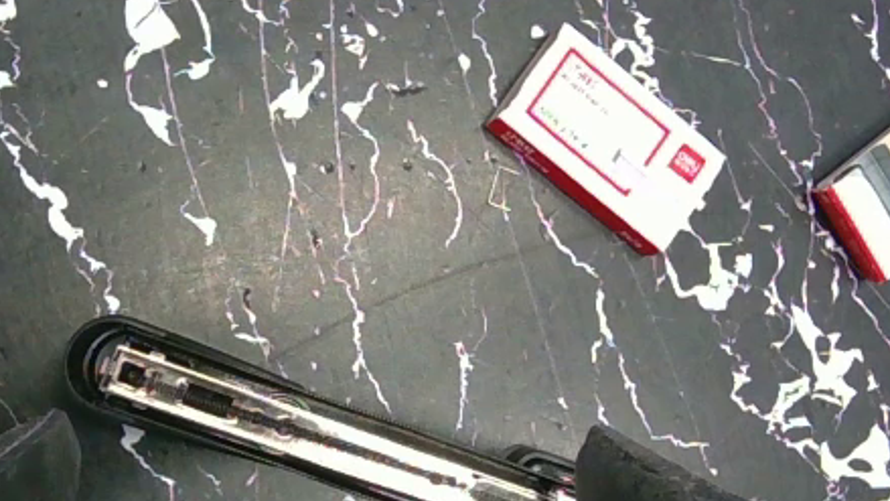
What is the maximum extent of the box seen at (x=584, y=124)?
roughly 6.8 centimeters
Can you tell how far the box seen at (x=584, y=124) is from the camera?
roughly 27.1 centimeters
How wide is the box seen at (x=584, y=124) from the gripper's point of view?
roughly 4.1 centimeters
